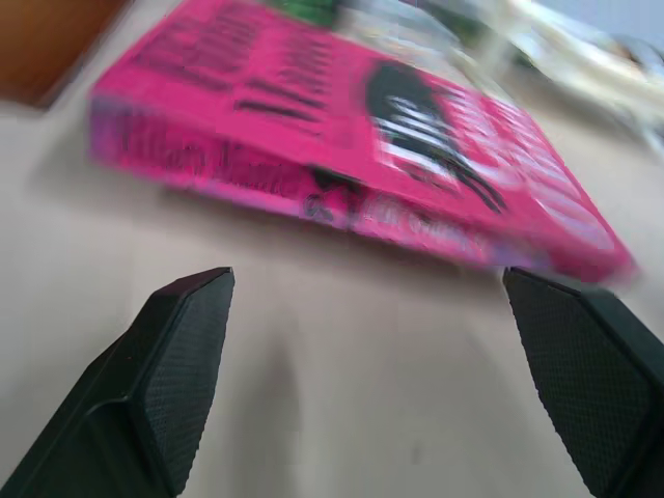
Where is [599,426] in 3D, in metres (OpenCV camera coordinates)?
(0.045, 0.029, 0.067)

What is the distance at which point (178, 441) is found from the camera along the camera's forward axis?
6.9cm

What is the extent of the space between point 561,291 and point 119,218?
0.16 meters

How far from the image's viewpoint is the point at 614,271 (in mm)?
184

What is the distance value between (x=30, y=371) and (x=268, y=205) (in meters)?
0.09

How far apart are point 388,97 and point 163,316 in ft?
0.60

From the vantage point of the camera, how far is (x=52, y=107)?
200 mm

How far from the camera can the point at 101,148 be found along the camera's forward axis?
0.14 m

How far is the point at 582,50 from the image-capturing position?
1.427 ft

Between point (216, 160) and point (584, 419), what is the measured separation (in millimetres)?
128

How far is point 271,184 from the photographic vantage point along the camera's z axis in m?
0.15

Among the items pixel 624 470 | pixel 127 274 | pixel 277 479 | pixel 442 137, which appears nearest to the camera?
pixel 624 470

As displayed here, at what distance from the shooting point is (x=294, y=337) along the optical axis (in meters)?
0.16

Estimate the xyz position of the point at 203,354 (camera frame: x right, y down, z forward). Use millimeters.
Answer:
(-25, 21, 81)

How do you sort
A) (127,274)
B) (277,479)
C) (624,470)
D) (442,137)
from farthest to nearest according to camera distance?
(442,137), (127,274), (277,479), (624,470)

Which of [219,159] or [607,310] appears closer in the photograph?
[607,310]

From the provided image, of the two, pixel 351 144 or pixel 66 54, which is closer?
pixel 351 144

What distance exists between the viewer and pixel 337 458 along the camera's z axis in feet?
0.42

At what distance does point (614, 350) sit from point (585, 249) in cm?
13.7

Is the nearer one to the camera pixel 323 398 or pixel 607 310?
pixel 607 310

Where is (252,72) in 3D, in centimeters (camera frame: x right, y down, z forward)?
(-3.5, -7.9, 17.9)

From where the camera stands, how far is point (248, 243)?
0.18 m

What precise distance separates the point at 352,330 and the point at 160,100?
0.369ft
